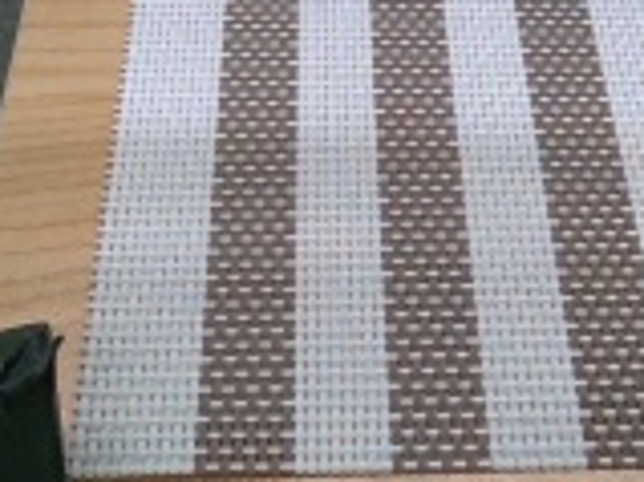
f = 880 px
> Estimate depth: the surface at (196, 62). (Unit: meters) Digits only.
0.14
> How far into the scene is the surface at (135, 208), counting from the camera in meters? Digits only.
0.12
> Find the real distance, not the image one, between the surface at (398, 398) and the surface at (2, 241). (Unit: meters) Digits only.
0.06
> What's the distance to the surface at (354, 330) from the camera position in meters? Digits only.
0.11
